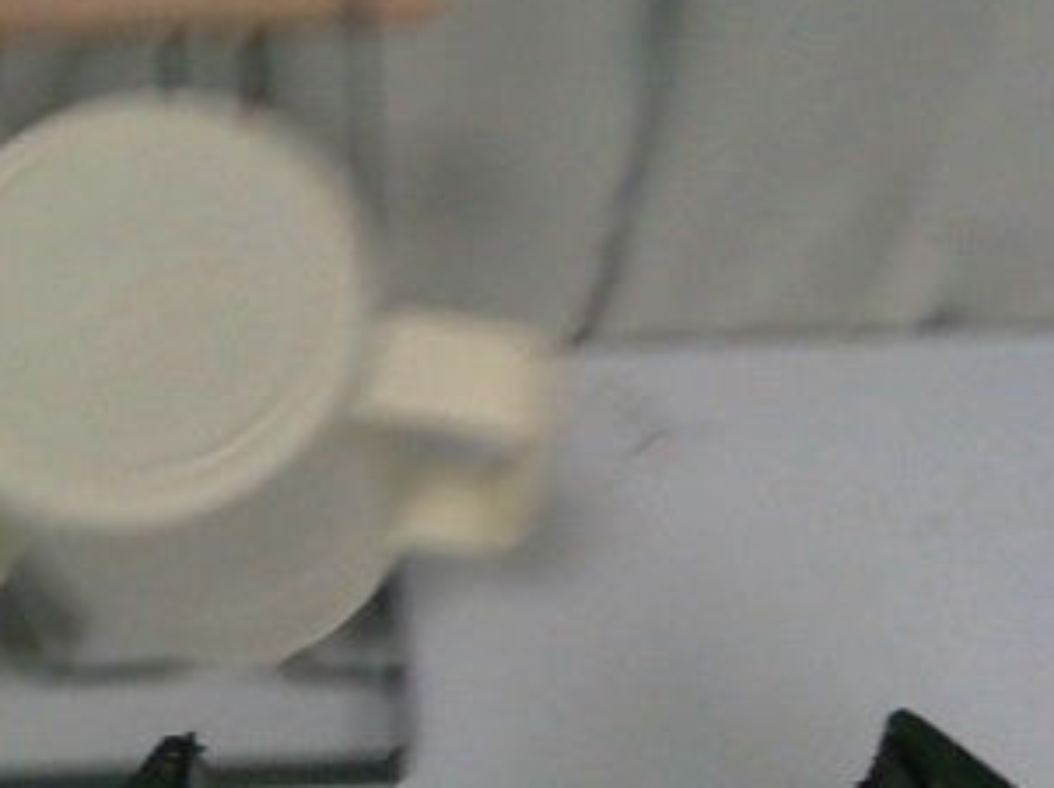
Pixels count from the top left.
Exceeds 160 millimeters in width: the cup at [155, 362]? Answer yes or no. No
